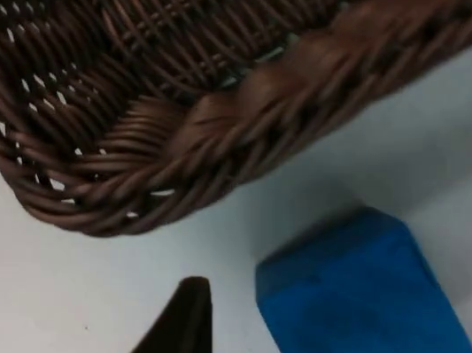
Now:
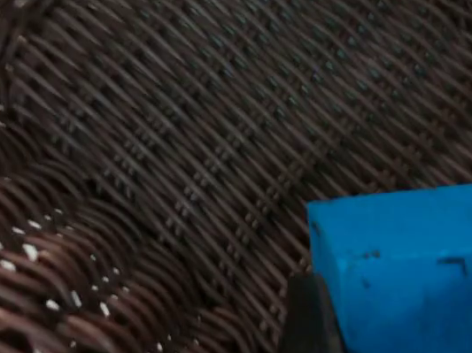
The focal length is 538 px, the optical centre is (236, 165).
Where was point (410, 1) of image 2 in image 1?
out of view
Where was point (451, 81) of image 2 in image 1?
out of view
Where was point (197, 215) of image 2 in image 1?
out of view
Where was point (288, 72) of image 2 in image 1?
out of view
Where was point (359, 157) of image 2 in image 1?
out of view
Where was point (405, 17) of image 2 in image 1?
out of view
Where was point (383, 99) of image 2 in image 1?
out of view
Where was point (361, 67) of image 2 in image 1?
out of view
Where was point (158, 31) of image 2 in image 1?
out of view
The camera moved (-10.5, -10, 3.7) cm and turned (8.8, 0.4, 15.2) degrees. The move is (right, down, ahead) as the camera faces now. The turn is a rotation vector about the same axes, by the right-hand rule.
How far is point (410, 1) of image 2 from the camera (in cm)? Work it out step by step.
Match in image 1: out of view, so can't triangulate
Depth by eye ≈ 17.8 cm
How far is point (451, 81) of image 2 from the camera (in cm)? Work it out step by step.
Match in image 1: out of view, so can't triangulate
Depth by eye ≈ 17.5 cm
